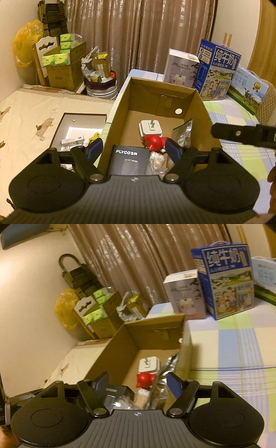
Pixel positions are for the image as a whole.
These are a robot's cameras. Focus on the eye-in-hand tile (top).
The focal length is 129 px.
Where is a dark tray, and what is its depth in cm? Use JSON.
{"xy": [57, 130], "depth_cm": 54.3}
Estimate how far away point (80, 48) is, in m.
1.017
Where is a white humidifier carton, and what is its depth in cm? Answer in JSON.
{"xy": [181, 70], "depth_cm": 50.1}
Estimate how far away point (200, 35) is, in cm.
115.6
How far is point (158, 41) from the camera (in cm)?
134.4
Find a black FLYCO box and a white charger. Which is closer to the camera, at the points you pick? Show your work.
Black FLYCO box: at (129, 160), depth ≈ 24.3 cm
White charger: at (150, 128), depth ≈ 35.8 cm
Compare the depths: 24.3 < 35.8
Closer to the camera: black FLYCO box
